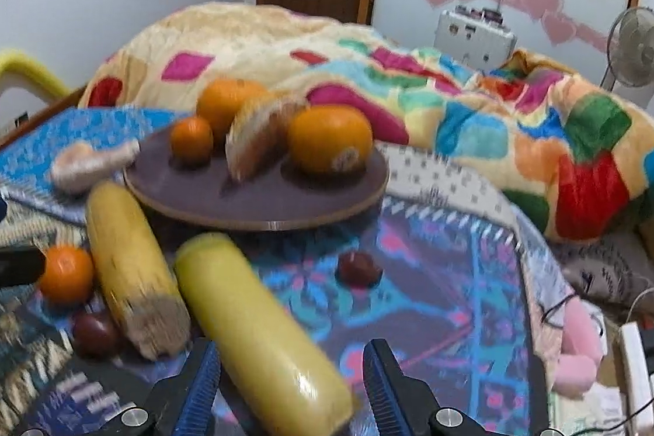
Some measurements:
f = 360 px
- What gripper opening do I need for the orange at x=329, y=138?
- Maybe 6.0 centimeters.
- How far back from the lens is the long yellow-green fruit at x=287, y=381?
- Looks like 12.3 centimeters.
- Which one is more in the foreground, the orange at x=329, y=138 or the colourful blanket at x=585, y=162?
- The orange is closer.
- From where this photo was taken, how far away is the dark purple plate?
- Roughly 23.8 centimeters from the viewpoint.
